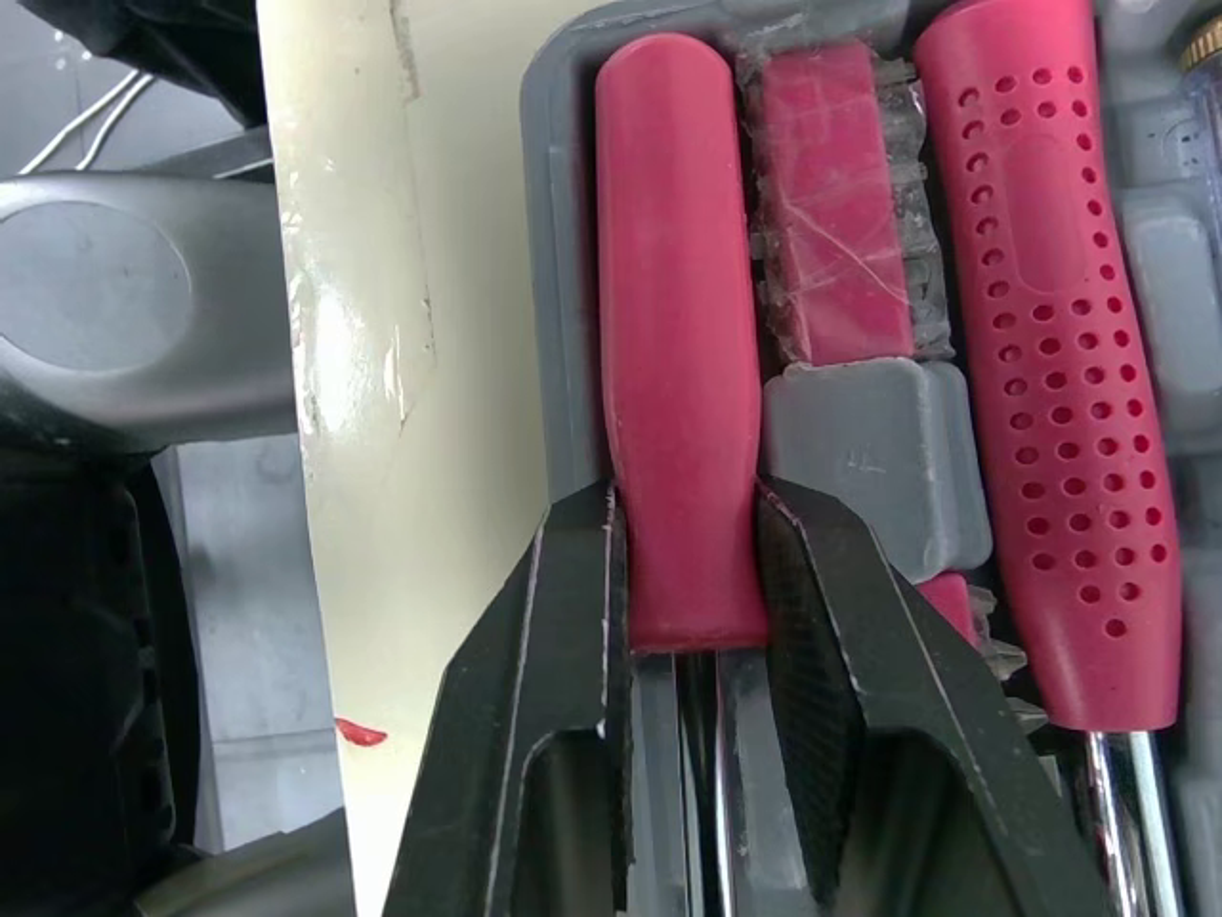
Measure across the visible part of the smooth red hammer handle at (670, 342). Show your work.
True span ≈ 2.0 cm
Edge pixels: (602, 345), (755, 340)
Span in the image = √((755 − 602)² + (345 − 340)²) = 153 px
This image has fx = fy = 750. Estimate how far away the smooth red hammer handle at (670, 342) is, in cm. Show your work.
Depth = focal length × true span ÷ span in the image = 750 × 2.0 ÷ 153 = 9.8 cm
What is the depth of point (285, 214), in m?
0.148
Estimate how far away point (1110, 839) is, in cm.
9.5
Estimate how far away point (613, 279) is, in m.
0.099
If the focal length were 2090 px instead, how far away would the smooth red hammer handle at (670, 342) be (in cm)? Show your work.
Depth = focal length × true span ÷ span in the image = 2090 × 2.0 ÷ 153 = 27.3 cm
